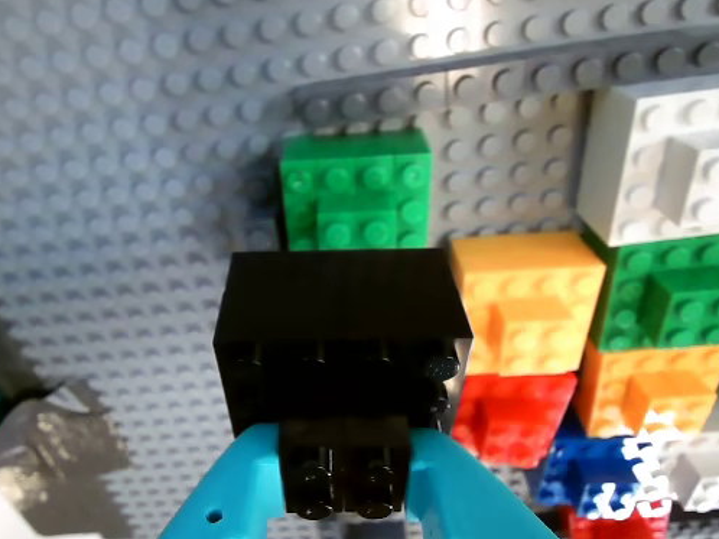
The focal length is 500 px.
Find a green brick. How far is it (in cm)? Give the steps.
Location: (674, 294)
Edge pixels: (675, 240), (675, 346)
Size in the image = 346 - 240 = 106 px
Actual size: about 2.2 cm
Depth = focal length * actual size / size in the image = 500 * 2.2 / 106 = 10.4 cm
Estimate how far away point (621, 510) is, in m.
0.138
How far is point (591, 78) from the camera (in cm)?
9.5
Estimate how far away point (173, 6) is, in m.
0.099
